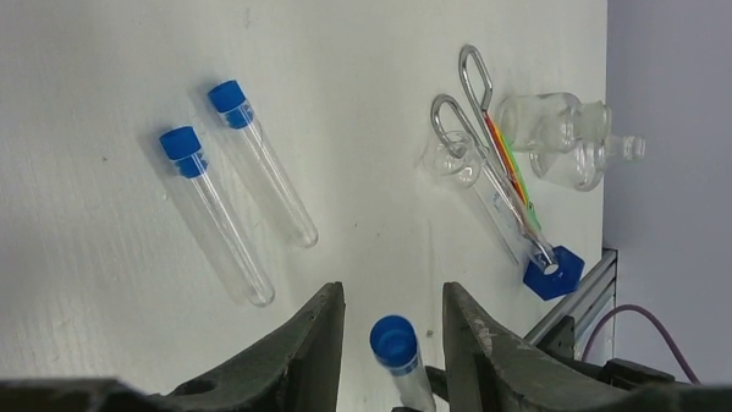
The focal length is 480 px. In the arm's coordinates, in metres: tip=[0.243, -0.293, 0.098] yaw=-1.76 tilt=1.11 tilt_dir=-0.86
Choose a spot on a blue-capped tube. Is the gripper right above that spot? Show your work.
Blue-capped tube: pixel (242, 272)
Going straight down, the gripper lands at: (228, 264)
Offset right in the image ~ 0.007 m
Offset up in the image ~ -0.005 m
Image right, in the arm's axes = (cos(yaw), sin(yaw)) = (cos(-1.76), sin(-1.76)) = (-0.188, -0.982)
Image up, in the arm's axes = (-sin(yaw), cos(yaw)) = (0.982, -0.188)
Move = offset right * image right + offset up * image up = 0.007 * (-0.188, -0.982) + (-0.005) * (0.982, -0.188) = (-0.006, -0.006) m
Target = tip + move = (0.243, -0.293) + (-0.006, -0.006) = (0.237, -0.299) m
Distance to move = sqrt((-0.006)**2 + (-0.006)**2) = 0.008 m
Lined up (within 0.02 m)? 0.008 < 0.02, so yes
